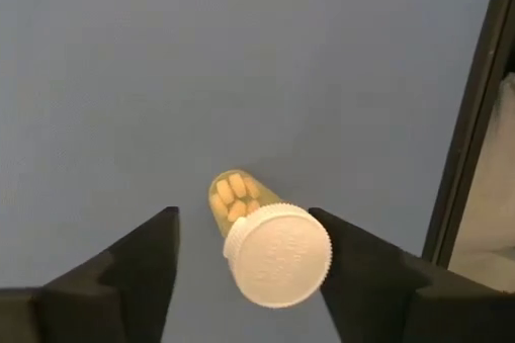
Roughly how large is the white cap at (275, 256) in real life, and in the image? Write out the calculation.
Actual size ≈ 2.7 cm
Edges: (233, 278), (326, 231)
Apparent size = √((326 − 233)² + (278 − 231)²) = 104 px
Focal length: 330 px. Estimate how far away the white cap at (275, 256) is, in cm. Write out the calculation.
Distance from the camera = focal length × actual size ÷ apparent size = 330 × 2.7 ÷ 104 = 8.6 cm
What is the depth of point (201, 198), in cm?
14.2
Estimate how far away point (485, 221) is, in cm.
33.7
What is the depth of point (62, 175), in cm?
13.1
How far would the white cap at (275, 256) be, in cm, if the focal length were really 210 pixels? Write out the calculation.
Distance from the camera = focal length × actual size ÷ apparent size = 210 × 2.7 ÷ 104 = 5.5 cm
